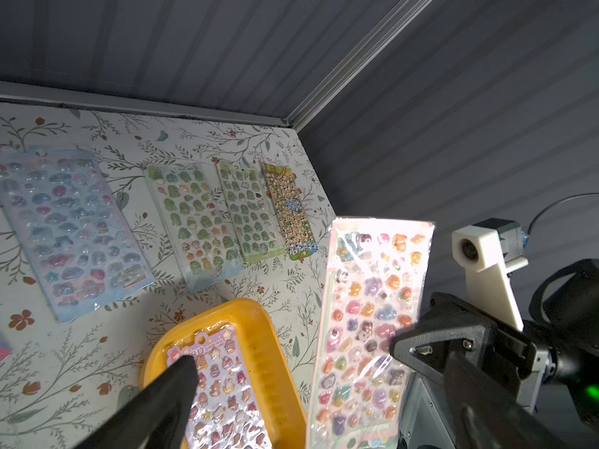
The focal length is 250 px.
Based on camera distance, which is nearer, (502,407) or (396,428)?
(502,407)

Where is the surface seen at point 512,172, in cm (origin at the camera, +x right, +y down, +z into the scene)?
(44.1, -10.1, 48.5)

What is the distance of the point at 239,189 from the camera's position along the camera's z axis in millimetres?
510

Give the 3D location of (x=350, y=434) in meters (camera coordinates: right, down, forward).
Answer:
(0.041, 0.155, 0.195)

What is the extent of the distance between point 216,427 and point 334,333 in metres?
0.258

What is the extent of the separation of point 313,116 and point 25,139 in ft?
1.915

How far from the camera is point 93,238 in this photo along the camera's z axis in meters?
0.327

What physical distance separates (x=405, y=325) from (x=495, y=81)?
1.769 ft

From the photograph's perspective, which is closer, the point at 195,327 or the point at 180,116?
the point at 195,327

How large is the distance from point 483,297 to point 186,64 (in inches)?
20.59

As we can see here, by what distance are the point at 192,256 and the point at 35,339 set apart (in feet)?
0.570

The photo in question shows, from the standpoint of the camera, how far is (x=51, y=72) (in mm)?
362

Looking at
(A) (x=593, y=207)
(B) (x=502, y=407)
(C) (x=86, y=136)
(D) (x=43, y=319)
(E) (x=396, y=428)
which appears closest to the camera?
(B) (x=502, y=407)

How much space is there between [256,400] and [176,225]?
270 millimetres

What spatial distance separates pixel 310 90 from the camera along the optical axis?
26.88 inches

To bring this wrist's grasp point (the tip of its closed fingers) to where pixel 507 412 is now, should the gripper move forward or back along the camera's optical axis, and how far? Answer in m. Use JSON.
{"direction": "back", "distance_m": 0.033}

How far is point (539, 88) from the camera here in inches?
17.13

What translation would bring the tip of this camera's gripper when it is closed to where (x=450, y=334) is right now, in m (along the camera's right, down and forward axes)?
(0.109, 0.029, 0.091)

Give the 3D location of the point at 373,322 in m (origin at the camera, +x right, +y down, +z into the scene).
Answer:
(0.055, 0.069, 0.184)

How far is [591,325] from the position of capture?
0.182m

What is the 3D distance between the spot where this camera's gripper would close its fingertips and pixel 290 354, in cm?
39.3

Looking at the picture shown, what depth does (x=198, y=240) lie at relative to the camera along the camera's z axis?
1.366 ft

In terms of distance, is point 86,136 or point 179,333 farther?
point 86,136

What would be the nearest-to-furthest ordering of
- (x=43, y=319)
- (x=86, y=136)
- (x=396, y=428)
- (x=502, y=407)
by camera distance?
(x=502, y=407) < (x=396, y=428) < (x=43, y=319) < (x=86, y=136)

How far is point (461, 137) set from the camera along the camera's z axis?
527mm

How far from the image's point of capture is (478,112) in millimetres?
499

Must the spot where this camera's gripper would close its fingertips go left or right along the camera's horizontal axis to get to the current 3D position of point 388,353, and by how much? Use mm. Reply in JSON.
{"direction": "right", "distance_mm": 63}
